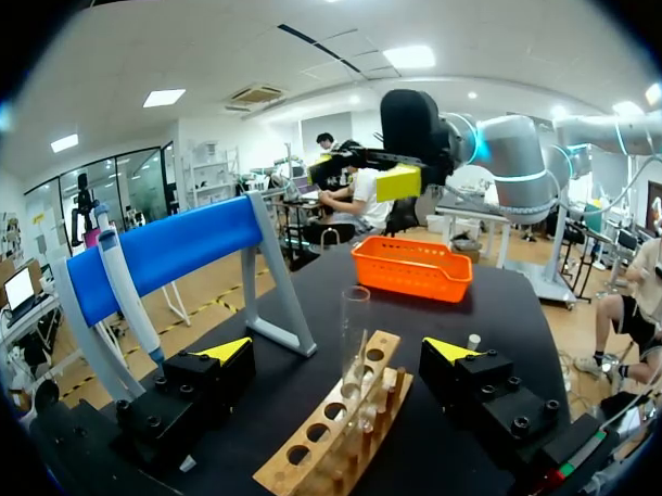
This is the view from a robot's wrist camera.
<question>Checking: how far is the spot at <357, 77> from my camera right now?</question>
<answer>3025 millimeters</answer>
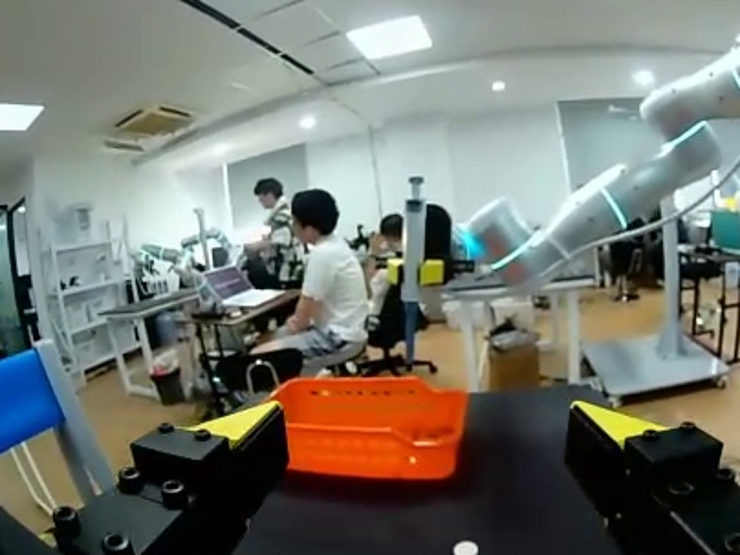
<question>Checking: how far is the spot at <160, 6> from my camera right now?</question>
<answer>1662 millimeters</answer>
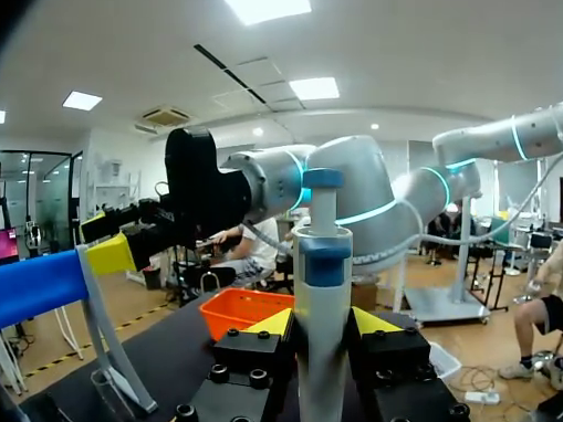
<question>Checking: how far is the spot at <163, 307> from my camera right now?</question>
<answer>2137 millimeters</answer>
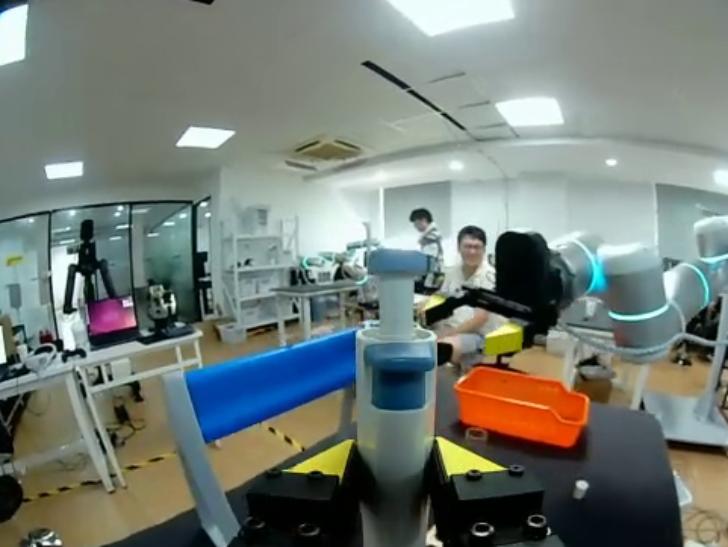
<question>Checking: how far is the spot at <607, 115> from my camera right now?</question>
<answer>2255 millimeters</answer>
